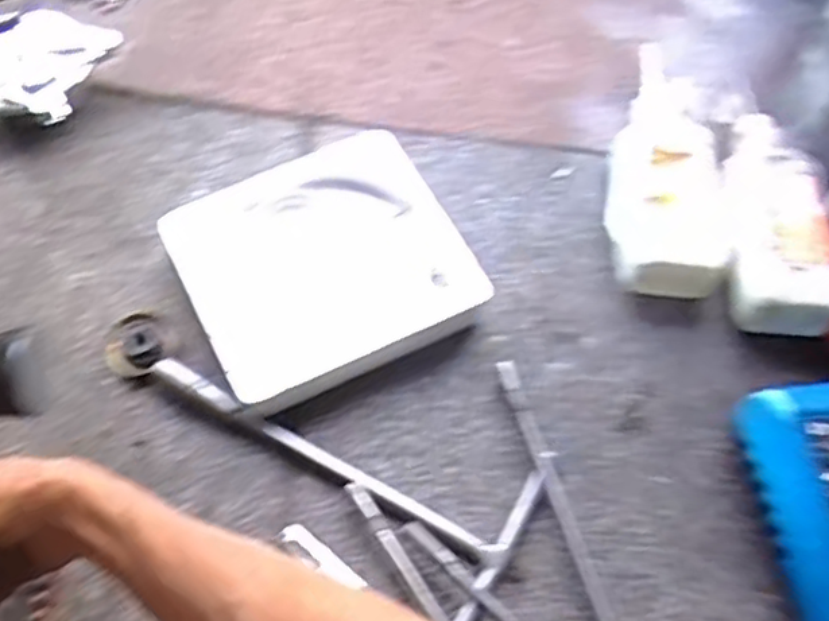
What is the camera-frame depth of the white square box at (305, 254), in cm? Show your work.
Edges: (199, 326), (447, 214)
True span parallel to the image plane ~ 24.4 cm
Apparent span = sqrt((447 - 199)**2 + (326 - 214)**2) = 272 px
Focal length ~ 820 px
Distance = focal length * true span / apparent span = 820 * 24.4 / 272 = 73.6 cm
